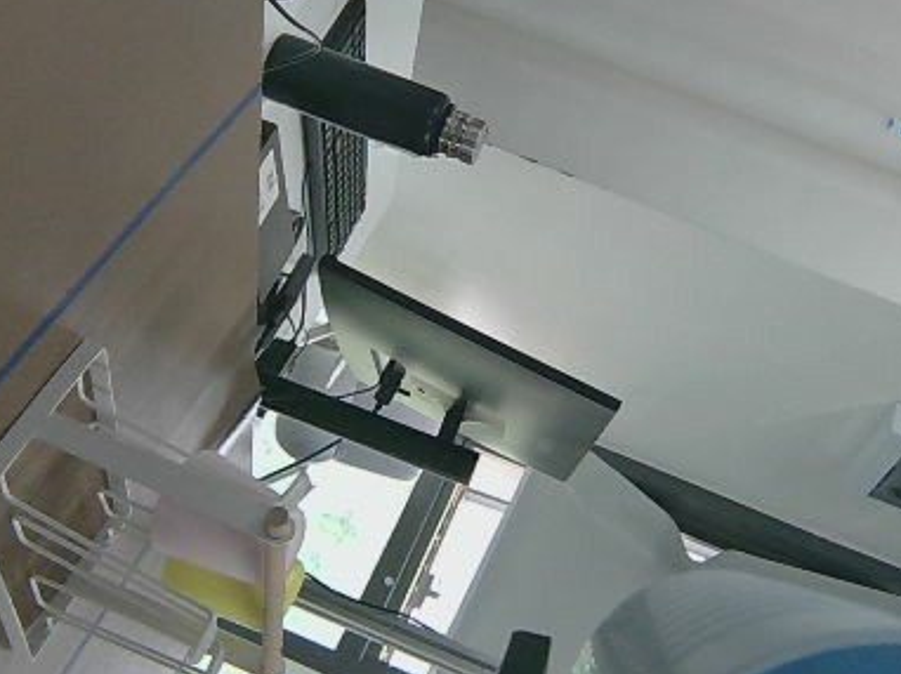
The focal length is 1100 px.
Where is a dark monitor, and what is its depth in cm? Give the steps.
Position in the image: (529, 411)
Edge pixels: (328, 313), (589, 444)
Size in the image = √((589 - 328)² + (444 - 313)²) = 292 px
Real size ≈ 30.9 cm
Depth = focal length · real size / size in the image = 1100 · 30.9 / 292 = 116.4 cm
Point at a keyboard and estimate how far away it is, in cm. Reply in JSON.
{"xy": [336, 152], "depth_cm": 136.2}
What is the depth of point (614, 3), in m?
2.686
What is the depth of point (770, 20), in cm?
279.1
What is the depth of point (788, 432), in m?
2.809
